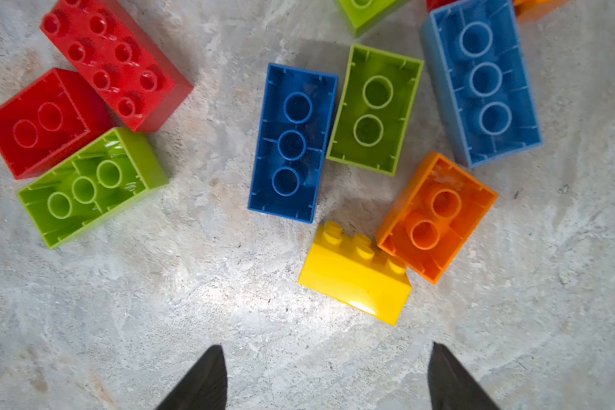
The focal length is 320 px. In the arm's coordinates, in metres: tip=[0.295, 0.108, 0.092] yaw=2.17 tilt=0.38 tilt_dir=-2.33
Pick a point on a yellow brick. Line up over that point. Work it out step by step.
Yellow brick: pixel (351, 271)
Going straight down, the gripper lands at: (334, 285)
Gap right in the image: about 0.008 m
Gap up in the image: about 0.006 m
Image right, in the arm's axes = (cos(yaw), sin(yaw)) = (cos(2.17), sin(2.17)) = (-0.564, 0.826)
Image up, in the arm's axes = (-sin(yaw), cos(yaw)) = (-0.826, -0.564)
Move = gap right * image right + gap up * image up = 0.008 * (-0.564, 0.826) + 0.006 * (-0.826, -0.564) = (-0.009, 0.003) m
New position = tip + move = (0.295, 0.108) + (-0.009, 0.003) = (0.286, 0.111) m
Distance to move = sqrt((-0.009)^2 + 0.003^2) = 0.009 m
Lined up already (within 0.02 m)? 0.009 < 0.02, so yes
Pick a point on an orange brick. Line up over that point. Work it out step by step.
Orange brick: pixel (442, 203)
Going straight down, the gripper lands at: (334, 285)
Gap right in the image: about 0.051 m
Gap up in the image: about 0.033 m
Image right, in the arm's axes = (cos(yaw), sin(yaw)) = (cos(2.17), sin(2.17)) = (-0.564, 0.826)
Image up, in the arm's axes = (-sin(yaw), cos(yaw)) = (-0.826, -0.564)
Move = gap right * image right + gap up * image up = 0.051 * (-0.564, 0.826) + 0.033 * (-0.826, -0.564) = (-0.056, 0.024) m
New position = tip + move = (0.295, 0.108) + (-0.056, 0.024) = (0.239, 0.132) m
Distance to move = sqrt((-0.056)^2 + 0.024^2) = 0.061 m
Lined up already (within 0.02 m)? 0.061 >= 0.02, so no
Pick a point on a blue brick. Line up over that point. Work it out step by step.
Blue brick: pixel (471, 36)
Going straight down, the gripper lands at: (334, 285)
Gap right in the image: about 0.058 m
Gap up in the image: about 0.102 m
Image right, in the arm's axes = (cos(yaw), sin(yaw)) = (cos(2.17), sin(2.17)) = (-0.564, 0.826)
Image up, in the arm's axes = (-sin(yaw), cos(yaw)) = (-0.826, -0.564)
Move = gap right * image right + gap up * image up = 0.058 * (-0.564, 0.826) + 0.102 * (-0.826, -0.564) = (-0.117, -0.010) m
New position = tip + move = (0.295, 0.108) + (-0.117, -0.010) = (0.178, 0.098) m
Distance to move = sqrt((-0.117)^2 + (-0.010)^2) = 0.117 m
Lined up already (within 0.02 m)? 0.117 >= 0.02, so no
